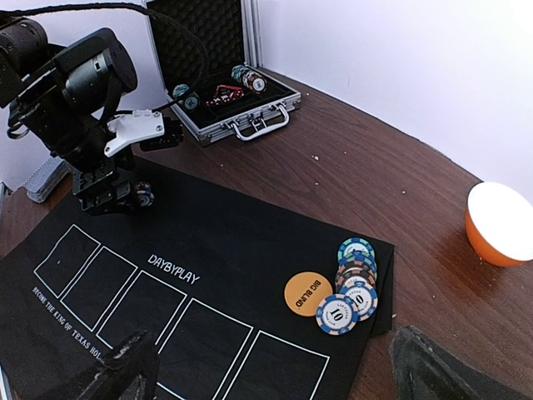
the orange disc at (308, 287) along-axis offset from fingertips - 15.3 centimeters
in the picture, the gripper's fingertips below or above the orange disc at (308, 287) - below
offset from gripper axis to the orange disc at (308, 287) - 3.7 centimeters right, then 10.4 centimeters down
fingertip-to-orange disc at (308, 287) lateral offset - 3.7 centimeters right
